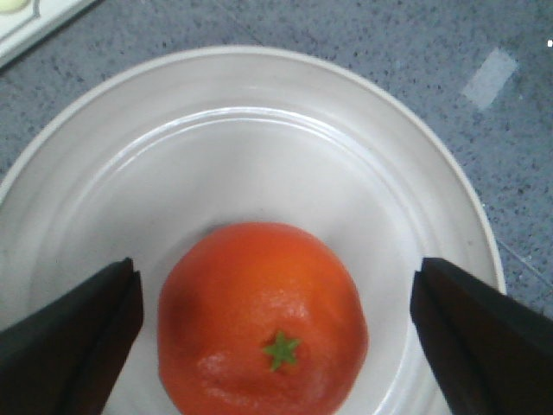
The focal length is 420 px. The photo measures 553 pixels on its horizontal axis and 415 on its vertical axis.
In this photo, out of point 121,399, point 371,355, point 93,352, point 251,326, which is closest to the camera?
point 93,352

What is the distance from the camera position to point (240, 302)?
0.124 meters

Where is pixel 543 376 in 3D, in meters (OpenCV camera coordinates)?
(0.040, 0.028, 0.063)

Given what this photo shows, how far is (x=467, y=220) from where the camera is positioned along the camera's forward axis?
0.618ft

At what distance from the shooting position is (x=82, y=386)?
7.8 centimetres

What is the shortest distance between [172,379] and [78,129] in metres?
0.105

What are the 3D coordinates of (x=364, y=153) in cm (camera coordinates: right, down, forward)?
(4.1, -1.6, 20.0)

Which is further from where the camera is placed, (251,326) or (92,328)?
(251,326)

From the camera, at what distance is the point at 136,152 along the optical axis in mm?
182

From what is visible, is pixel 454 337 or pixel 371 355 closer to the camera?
pixel 454 337

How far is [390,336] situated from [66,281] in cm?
13.6

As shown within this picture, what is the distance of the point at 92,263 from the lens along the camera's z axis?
17.0 cm

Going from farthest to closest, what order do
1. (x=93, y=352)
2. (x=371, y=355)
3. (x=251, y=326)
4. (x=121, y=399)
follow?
(x=371, y=355), (x=121, y=399), (x=251, y=326), (x=93, y=352)

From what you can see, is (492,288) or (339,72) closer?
(492,288)

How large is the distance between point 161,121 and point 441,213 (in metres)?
0.131

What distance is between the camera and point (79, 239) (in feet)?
0.562

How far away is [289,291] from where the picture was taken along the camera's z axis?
125 mm

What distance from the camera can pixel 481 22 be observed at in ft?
0.793

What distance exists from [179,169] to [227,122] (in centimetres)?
3.1

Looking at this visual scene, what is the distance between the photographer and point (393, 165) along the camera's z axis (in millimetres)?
197

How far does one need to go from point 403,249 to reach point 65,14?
18.5 cm

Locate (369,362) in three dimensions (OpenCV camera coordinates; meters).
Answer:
(0.039, 0.074, 0.181)

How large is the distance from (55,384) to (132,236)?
0.356ft
